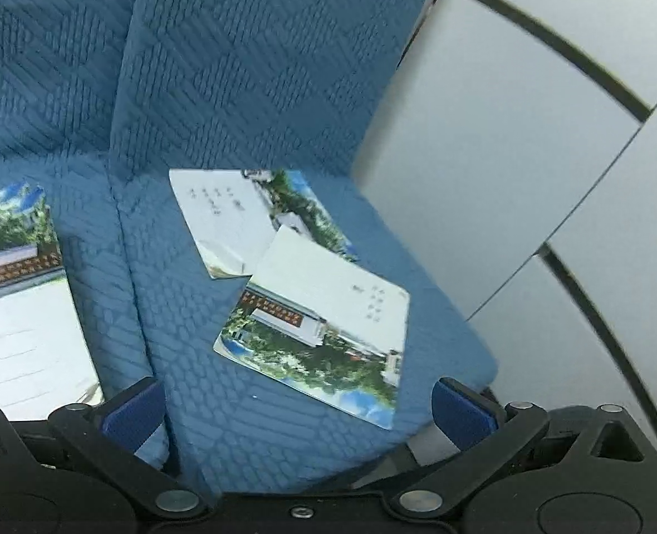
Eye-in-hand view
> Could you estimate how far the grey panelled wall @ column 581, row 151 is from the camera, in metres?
~0.458 m
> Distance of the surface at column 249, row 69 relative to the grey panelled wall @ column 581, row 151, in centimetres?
~43.3 cm
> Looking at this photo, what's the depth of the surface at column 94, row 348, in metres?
~0.293 m
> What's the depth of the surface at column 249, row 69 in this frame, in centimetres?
~45.2 cm
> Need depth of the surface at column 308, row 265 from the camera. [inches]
~18.7 in
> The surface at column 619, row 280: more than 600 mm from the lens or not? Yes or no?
No
